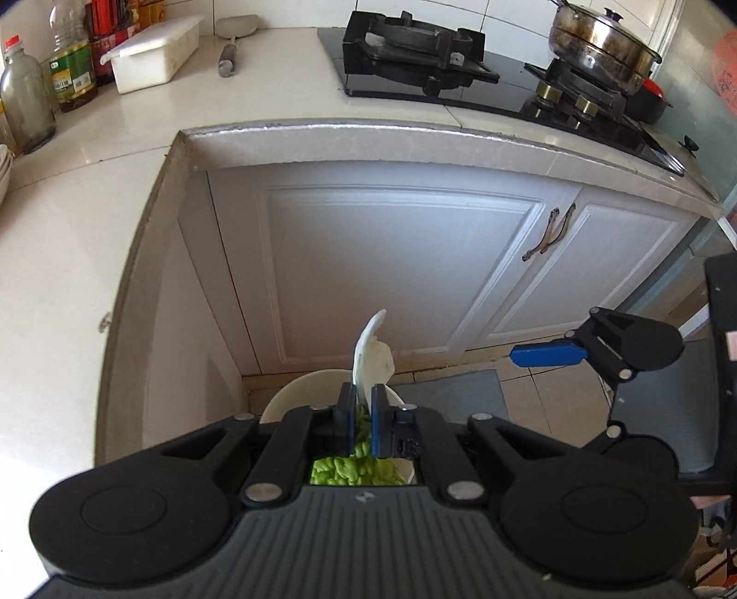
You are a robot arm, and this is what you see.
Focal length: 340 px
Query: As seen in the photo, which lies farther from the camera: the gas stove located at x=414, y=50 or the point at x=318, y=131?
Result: the gas stove located at x=414, y=50
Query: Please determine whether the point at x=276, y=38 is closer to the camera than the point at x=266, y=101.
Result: no
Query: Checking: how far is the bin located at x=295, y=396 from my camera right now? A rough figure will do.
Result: 54 cm
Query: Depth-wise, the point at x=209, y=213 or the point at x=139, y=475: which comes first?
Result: the point at x=139, y=475
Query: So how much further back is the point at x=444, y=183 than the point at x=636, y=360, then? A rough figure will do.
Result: 31 cm
